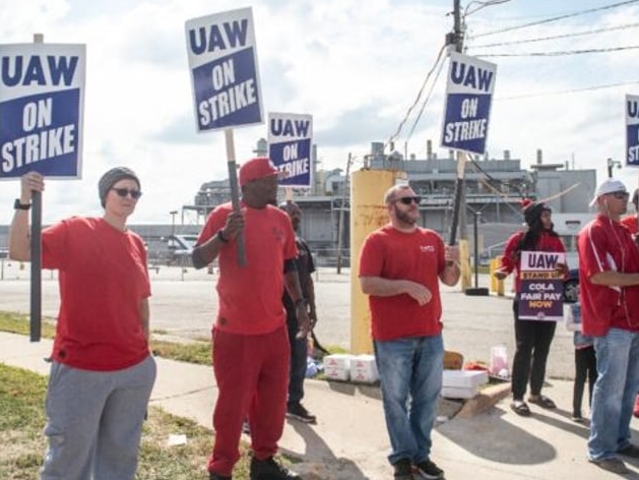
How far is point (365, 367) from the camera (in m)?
6.641
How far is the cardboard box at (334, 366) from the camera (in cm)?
678.1
